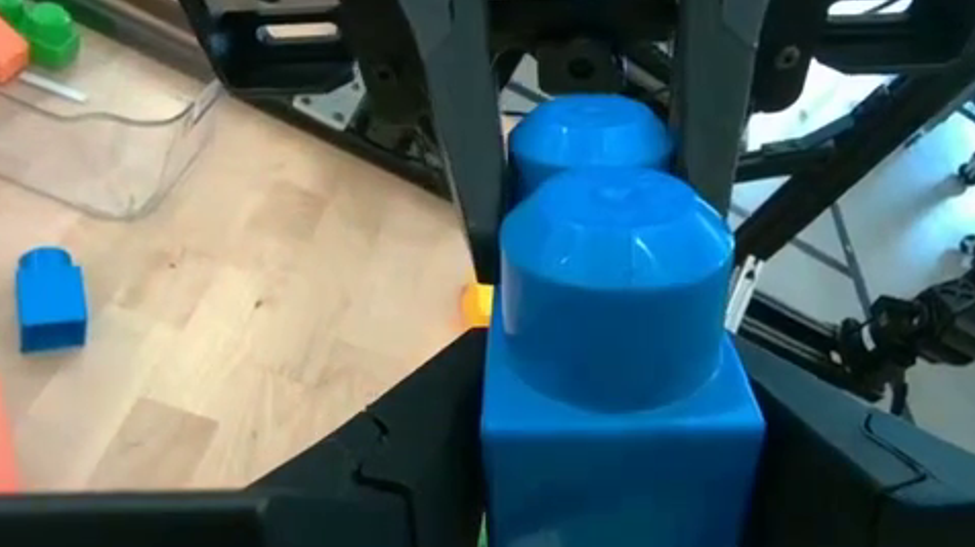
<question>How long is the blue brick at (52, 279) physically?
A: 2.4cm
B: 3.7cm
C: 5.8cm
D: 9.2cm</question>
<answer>C</answer>
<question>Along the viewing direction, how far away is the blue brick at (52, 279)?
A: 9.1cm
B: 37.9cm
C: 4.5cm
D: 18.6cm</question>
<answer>B</answer>
